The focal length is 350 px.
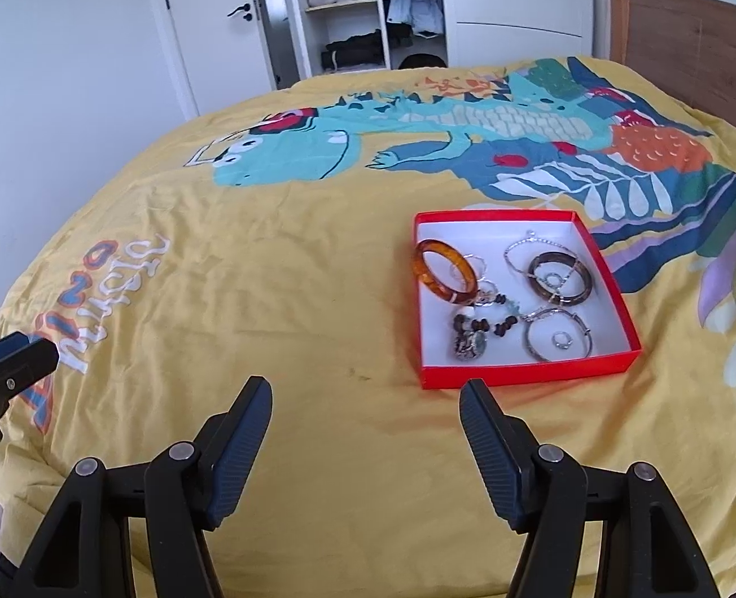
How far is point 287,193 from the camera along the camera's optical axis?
1.740 ft

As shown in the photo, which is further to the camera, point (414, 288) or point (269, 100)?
point (269, 100)

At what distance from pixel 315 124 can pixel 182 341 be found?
623 mm

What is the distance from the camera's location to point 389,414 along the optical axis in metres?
0.27

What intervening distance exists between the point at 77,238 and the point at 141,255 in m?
0.34

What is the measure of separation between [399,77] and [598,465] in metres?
1.20

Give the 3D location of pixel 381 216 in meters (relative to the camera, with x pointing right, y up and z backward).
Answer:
(0.019, 0.110, -0.457)

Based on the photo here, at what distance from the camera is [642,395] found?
226 millimetres

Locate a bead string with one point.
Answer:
[482,324]

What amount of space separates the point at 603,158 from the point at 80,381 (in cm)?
89.5

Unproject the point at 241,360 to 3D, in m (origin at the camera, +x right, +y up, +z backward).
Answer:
(-0.126, -0.061, -0.328)

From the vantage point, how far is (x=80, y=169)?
1.26 metres

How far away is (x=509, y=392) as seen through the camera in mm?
266

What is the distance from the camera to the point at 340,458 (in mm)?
249

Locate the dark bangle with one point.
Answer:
(561, 274)

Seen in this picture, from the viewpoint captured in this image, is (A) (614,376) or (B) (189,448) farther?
(A) (614,376)

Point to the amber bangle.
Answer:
(444,270)

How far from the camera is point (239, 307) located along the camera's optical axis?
381 mm

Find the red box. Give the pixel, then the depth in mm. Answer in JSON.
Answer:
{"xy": [522, 372], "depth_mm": 254}

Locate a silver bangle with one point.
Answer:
(559,341)

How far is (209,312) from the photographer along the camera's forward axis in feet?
1.25

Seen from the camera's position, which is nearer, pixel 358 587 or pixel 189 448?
pixel 189 448
